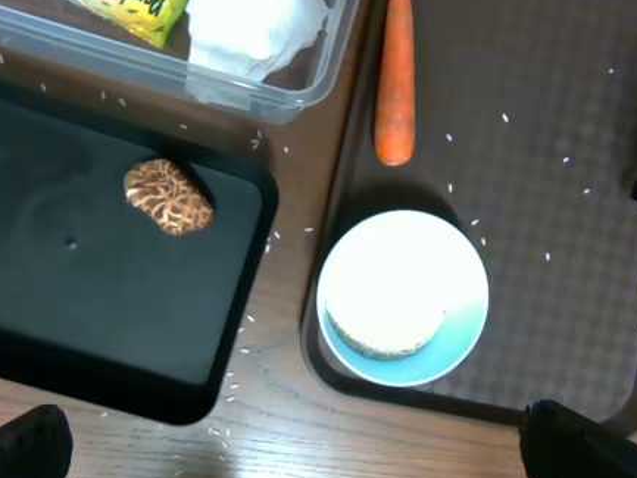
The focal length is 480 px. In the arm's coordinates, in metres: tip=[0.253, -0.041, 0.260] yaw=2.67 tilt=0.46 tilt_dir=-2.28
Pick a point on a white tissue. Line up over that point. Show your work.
White tissue: at (252, 28)
Where the gripper would land: (252, 298)
Error right in the image ≈ -0.003 m
Error up in the image ≈ 0.189 m
Image right, in the arm's axes = (cos(yaw), sin(yaw)) = (cos(2.67), sin(2.67)) = (-0.891, 0.454)
Image up, in the arm's axes = (-sin(yaw), cos(yaw)) = (-0.454, -0.891)
Move = error right * image right + error up * image up = -0.003 * (-0.891, 0.454) + 0.189 * (-0.454, -0.891) = (-0.083, -0.170) m
Target = tip + move = (0.253, -0.041) + (-0.083, -0.170) = (0.170, -0.211) m
Length of the move = sqrt((-0.083)^2 + (-0.170)^2) = 0.189 m
Lined up before the move (within 0.02 m)? 0.189 >= 0.02, so no
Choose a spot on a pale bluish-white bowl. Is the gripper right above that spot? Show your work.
Pale bluish-white bowl: at (425, 234)
Where the gripper would land: (252, 298)
Error right in the image ≈ 0.121 m
Error up in the image ≈ 0.048 m
Image right, in the arm's axes = (cos(yaw), sin(yaw)) = (cos(2.67), sin(2.67)) = (-0.891, 0.454)
Image up, in the arm's axes = (-sin(yaw), cos(yaw)) = (-0.454, -0.891)
Move = error right * image right + error up * image up = 0.121 * (-0.891, 0.454) + 0.048 * (-0.454, -0.891) = (-0.130, 0.012) m
Target = tip + move = (0.253, -0.041) + (-0.130, 0.012) = (0.123, -0.029) m
Length of the move = sqrt((-0.130)^2 + 0.012^2) = 0.131 m
Lined up (within 0.02 m)? 0.131 >= 0.02, so no
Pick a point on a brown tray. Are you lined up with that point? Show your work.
Brown tray: at (565, 59)
Where the gripper would land: (252, 298)
Error right in the image ≈ 0.246 m
Error up in the image ≈ 0.192 m
Image right, in the arm's axes = (cos(yaw), sin(yaw)) = (cos(2.67), sin(2.67)) = (-0.891, 0.454)
Image up, in the arm's axes = (-sin(yaw), cos(yaw)) = (-0.454, -0.891)
Move = error right * image right + error up * image up = 0.246 * (-0.891, 0.454) + 0.192 * (-0.454, -0.891) = (-0.306, -0.059) m
Target = tip + move = (0.253, -0.041) + (-0.306, -0.059) = (-0.053, -0.100) m
Length of the move = sqrt((-0.306)^2 + (-0.059)^2) = 0.312 m
Lined up (within 0.02 m)? 0.312 >= 0.02, so no
